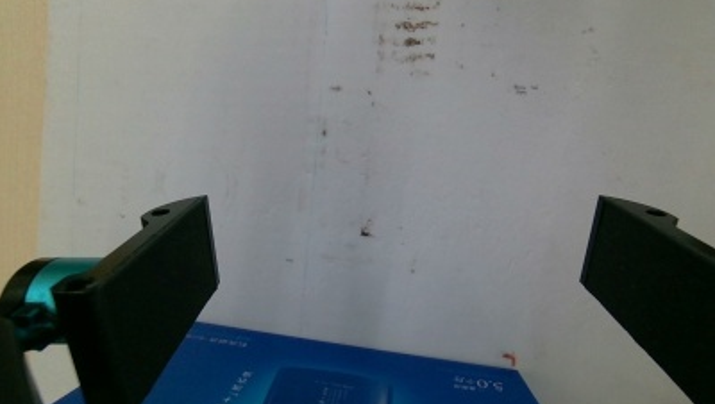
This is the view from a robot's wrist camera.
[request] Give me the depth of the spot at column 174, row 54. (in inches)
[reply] The camera is 10.8 inches from the spot at column 174, row 54.
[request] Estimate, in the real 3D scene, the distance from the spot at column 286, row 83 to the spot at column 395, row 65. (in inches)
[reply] Around 3.0 inches, point to point.
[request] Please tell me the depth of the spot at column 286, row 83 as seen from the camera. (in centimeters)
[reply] The depth is 27.0 centimeters.
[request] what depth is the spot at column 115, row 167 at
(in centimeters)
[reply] 28.4 centimeters or so.
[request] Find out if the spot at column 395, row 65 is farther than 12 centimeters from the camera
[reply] Yep
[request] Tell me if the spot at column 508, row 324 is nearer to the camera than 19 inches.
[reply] Yep
